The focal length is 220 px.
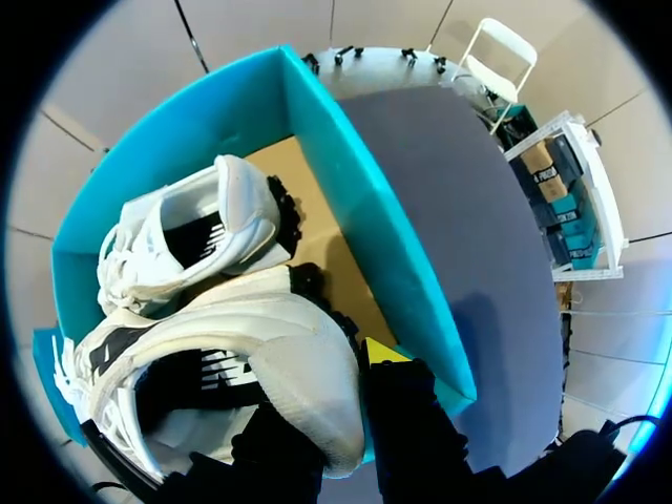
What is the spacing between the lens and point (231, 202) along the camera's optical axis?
0.12m

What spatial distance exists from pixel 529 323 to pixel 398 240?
0.33 metres

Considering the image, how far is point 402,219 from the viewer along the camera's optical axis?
0.10 meters

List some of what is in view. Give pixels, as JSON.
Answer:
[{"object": "shoe", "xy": [253, 336]}]

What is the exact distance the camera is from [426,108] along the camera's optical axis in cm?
27.9

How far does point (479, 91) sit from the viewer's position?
130.4cm

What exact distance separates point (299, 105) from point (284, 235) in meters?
0.12

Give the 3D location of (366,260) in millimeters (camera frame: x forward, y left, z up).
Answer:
(193, -14, -2)

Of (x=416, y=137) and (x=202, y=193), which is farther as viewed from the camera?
(x=416, y=137)

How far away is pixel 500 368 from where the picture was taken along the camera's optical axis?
25.1cm

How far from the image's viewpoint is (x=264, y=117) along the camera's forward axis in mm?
185

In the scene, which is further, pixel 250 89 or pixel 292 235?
pixel 292 235

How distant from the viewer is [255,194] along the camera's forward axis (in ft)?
0.43

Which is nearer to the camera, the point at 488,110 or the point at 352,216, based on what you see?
the point at 352,216

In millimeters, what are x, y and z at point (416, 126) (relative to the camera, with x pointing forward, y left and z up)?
(272, -96, 193)

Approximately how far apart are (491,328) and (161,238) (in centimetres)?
38.0

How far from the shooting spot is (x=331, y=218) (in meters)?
0.24

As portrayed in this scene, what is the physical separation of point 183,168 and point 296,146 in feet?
0.46
